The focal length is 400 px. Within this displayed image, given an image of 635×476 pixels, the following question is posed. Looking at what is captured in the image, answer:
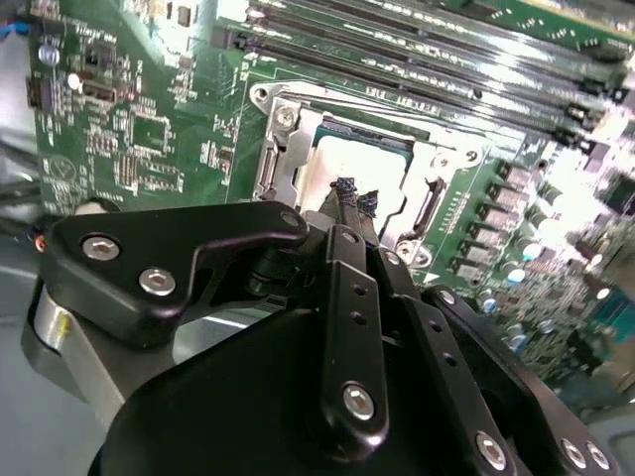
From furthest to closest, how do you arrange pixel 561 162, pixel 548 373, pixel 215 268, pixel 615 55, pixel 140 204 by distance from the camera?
pixel 548 373 > pixel 140 204 > pixel 561 162 > pixel 615 55 > pixel 215 268

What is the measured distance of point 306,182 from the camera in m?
0.174

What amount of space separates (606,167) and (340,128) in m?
0.119

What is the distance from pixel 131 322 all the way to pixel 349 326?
40mm

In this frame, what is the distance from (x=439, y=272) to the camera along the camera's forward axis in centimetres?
20.2

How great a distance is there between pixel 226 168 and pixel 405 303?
4.47 inches

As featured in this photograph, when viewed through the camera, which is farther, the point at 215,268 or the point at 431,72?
the point at 431,72

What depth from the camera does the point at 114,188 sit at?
188 mm

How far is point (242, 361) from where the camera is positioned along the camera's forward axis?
69mm

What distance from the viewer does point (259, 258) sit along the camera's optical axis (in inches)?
4.17

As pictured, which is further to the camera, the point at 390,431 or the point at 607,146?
the point at 607,146

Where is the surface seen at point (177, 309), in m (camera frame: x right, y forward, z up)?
(-0.024, 0.069, -0.013)

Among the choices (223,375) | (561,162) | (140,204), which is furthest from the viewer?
(140,204)

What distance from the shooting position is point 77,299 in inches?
2.67

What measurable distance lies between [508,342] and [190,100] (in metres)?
0.201

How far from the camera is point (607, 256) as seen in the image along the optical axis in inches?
7.57

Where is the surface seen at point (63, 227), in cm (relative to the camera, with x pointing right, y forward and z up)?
(-4.6, 7.1, 0.2)

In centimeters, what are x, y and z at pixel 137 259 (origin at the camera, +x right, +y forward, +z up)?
(-3.3, 7.3, -0.4)

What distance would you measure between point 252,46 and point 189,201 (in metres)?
0.078

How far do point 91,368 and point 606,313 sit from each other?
238 millimetres

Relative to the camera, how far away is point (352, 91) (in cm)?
16.0

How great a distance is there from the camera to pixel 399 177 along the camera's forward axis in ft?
0.558

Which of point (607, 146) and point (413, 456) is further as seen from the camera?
point (607, 146)
